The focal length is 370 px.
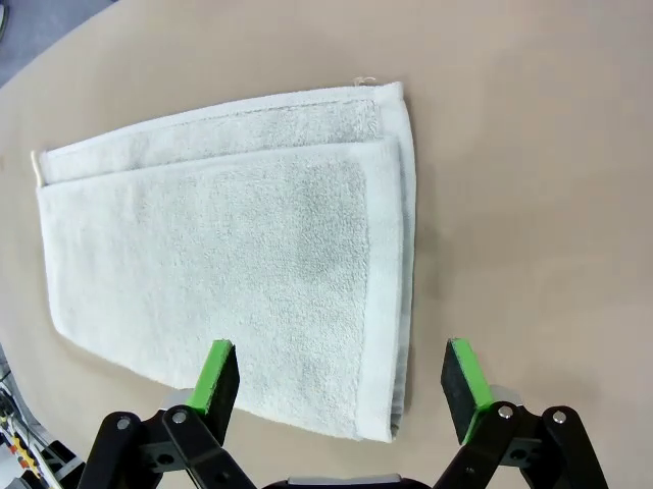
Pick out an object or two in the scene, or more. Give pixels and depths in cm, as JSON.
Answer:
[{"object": "towel", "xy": [234, 245], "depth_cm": 20.8}]

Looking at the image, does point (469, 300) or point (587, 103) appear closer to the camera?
point (587, 103)

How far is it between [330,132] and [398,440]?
7.06 inches

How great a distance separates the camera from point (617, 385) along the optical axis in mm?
143

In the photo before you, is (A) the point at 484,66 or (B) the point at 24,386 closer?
(A) the point at 484,66

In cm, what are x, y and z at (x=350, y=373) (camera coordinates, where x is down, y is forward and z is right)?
(6.8, 19.3, 1.3)

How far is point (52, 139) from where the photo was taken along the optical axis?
0.265 meters

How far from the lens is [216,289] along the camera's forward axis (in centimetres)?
22.0

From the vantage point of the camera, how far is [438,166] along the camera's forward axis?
0.157m

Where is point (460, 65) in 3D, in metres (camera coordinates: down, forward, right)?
(-0.081, 0.142, 0.059)

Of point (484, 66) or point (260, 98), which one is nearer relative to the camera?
point (484, 66)

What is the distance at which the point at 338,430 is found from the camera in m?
0.199

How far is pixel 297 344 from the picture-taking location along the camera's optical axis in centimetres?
20.6

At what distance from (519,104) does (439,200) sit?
5.8cm

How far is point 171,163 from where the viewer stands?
0.696ft

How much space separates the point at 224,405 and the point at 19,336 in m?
0.551

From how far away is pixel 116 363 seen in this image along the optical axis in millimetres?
287

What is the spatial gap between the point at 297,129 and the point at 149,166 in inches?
4.38
